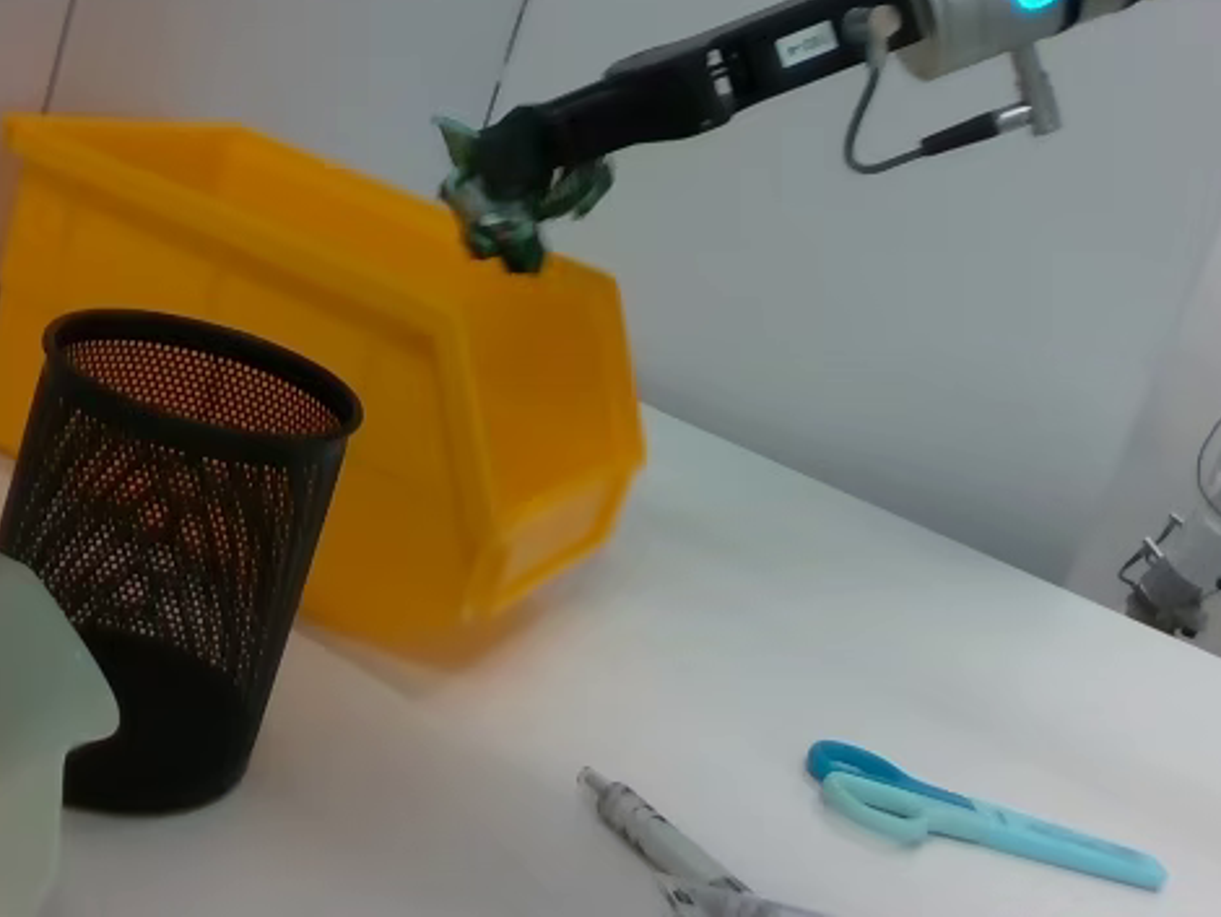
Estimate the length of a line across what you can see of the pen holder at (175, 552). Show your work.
Physical span ~ 12.8 cm
Opposite edges: (94, 811), (215, 327)
Apparent span = sqrt((215 - 94)**2 + (811 - 327)**2) = 499 px
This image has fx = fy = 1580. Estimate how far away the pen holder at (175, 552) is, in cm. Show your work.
Depth = focal length * physical span / apparent span = 1580 * 12.8 / 499 = 40.5 cm
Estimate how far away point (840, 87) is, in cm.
87.5
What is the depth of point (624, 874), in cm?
43.3
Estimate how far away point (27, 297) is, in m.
0.54
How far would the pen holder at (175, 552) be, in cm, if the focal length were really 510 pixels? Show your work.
Depth = focal length * physical span / apparent span = 510 * 12.8 / 499 = 13.1 cm
